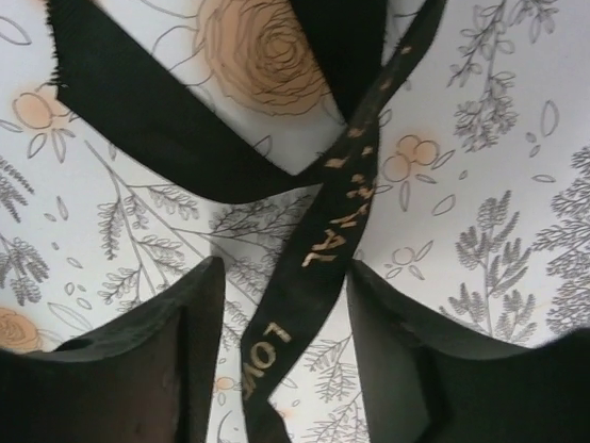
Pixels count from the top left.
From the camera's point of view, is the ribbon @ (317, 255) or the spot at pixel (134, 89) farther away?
the ribbon @ (317, 255)
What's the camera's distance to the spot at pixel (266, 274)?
About 155 mm.
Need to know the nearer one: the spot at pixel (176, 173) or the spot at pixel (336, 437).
The spot at pixel (176, 173), it seems.
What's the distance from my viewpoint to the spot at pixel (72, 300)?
It's roughly 160 mm from the lens.
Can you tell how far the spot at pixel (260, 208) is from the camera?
It's roughly 137 mm from the lens.
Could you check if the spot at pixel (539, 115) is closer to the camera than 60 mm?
nope
